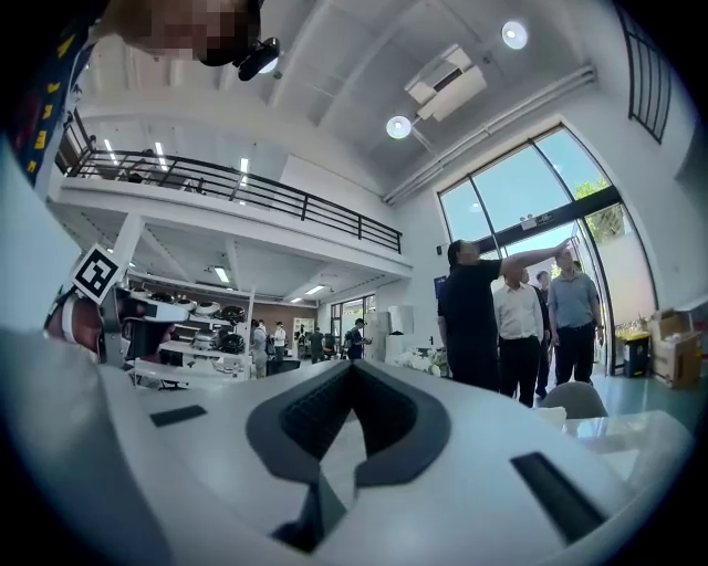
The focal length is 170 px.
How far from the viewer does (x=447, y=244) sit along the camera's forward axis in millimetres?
3343

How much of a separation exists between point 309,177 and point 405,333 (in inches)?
166.73

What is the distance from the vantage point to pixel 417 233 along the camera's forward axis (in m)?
4.075

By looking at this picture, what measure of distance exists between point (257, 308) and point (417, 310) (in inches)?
233.85

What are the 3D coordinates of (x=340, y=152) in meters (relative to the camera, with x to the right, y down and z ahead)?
(-0.387, -3.474, 3.940)

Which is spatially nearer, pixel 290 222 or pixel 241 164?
pixel 290 222

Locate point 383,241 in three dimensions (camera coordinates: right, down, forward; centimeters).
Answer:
(74.0, -93.6, 416.2)

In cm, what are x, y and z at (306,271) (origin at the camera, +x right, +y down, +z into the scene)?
(-122.8, -17.7, 423.4)

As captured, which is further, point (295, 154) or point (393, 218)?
point (393, 218)

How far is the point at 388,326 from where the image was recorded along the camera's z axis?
12.992 ft

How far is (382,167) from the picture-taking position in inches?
183.90

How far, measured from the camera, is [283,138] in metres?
3.193

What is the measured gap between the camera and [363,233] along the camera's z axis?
12.600 feet

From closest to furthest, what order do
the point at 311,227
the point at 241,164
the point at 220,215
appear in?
the point at 220,215, the point at 311,227, the point at 241,164

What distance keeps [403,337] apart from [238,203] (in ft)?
12.874

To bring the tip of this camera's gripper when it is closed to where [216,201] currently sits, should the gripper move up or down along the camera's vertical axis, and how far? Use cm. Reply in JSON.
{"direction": "up", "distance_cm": 118.1}

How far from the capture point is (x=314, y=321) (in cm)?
708.4

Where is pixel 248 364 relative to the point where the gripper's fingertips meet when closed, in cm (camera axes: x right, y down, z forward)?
(-144.1, 112.7, 180.3)

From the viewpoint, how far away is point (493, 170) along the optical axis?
107.67 inches

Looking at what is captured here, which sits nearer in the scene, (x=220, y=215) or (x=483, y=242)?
(x=220, y=215)

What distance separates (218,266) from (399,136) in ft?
16.250

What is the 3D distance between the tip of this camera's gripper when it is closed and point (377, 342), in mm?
4296

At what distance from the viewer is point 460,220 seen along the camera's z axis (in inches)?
134.67

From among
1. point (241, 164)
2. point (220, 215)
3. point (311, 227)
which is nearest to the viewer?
point (220, 215)

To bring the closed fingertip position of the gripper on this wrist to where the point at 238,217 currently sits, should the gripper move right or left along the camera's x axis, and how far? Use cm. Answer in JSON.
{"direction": "left", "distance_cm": 173.1}

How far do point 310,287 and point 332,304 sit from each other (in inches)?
81.05

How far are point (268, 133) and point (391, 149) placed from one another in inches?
130.64
